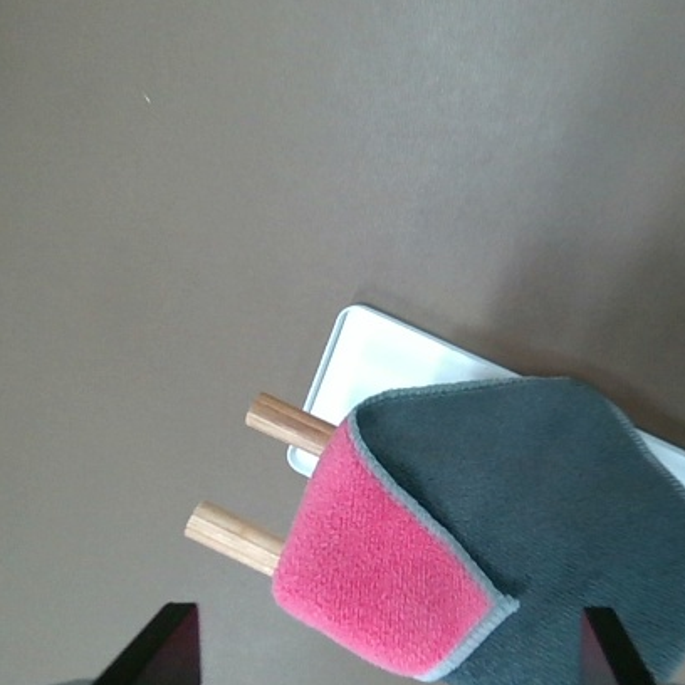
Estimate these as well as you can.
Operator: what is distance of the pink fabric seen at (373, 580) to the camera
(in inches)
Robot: 9.1 in.
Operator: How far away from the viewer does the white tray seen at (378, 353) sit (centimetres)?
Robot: 34.9 cm.
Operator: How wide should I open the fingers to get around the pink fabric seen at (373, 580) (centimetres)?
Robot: 7.5 cm.
